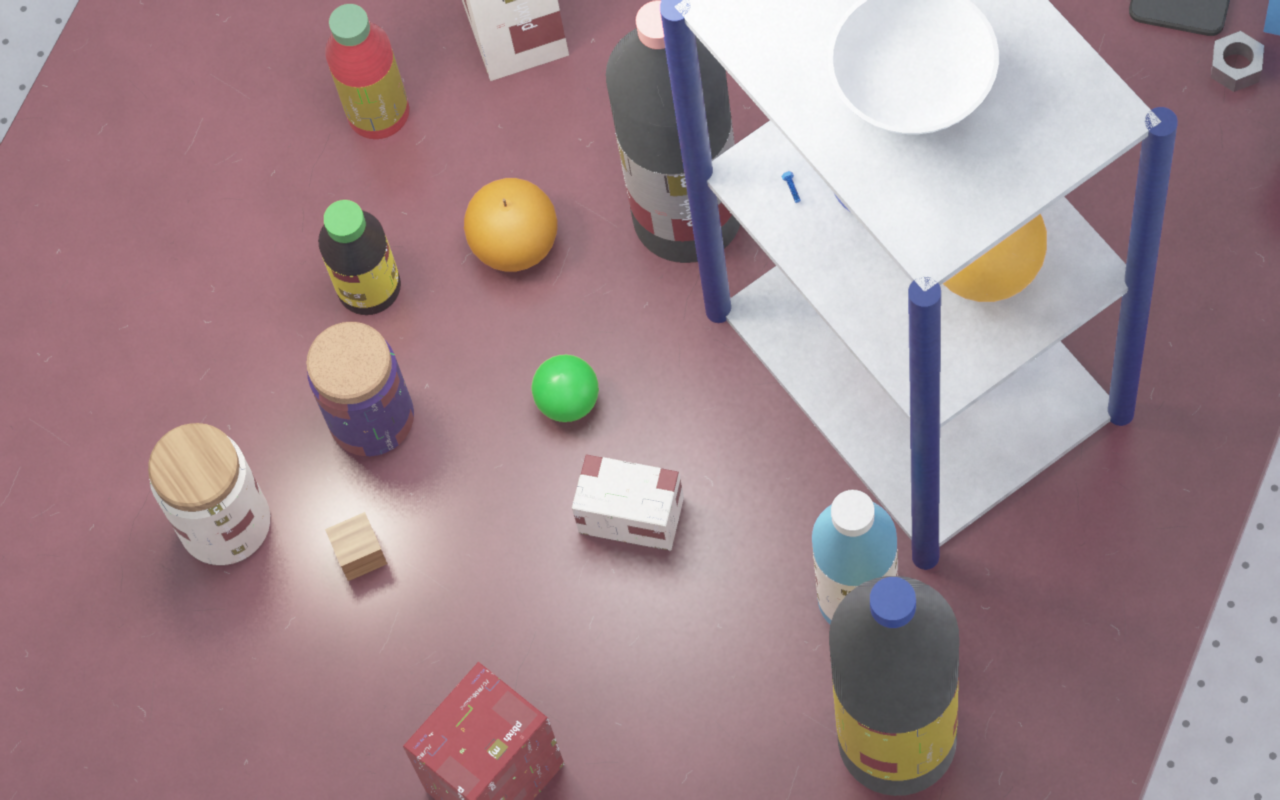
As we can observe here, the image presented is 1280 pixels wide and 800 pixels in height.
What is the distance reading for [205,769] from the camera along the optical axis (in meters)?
2.451

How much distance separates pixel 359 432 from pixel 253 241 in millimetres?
224

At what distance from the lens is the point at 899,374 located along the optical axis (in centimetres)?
226.6

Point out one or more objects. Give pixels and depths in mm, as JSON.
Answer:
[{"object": "nut", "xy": [1244, 49], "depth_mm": 2603}, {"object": "jar", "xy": [359, 389], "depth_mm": 2434}]

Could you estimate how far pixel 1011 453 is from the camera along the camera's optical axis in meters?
2.489

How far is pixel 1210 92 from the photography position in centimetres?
260.3

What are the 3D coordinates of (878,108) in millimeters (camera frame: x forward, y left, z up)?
(2076, -152, 185)

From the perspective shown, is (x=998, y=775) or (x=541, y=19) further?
(x=541, y=19)

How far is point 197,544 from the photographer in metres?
2.471

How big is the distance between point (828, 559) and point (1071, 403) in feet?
0.924

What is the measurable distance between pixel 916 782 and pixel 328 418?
52.4 centimetres

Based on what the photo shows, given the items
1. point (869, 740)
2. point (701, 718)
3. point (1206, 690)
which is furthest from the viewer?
point (1206, 690)

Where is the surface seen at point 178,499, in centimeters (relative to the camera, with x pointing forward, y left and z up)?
(240.2, 34.0, -7.3)

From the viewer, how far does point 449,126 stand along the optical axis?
2.647 metres

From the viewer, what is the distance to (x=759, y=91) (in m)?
2.094

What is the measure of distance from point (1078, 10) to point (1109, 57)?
50 millimetres

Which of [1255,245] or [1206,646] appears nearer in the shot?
[1255,245]

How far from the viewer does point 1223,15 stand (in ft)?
8.595
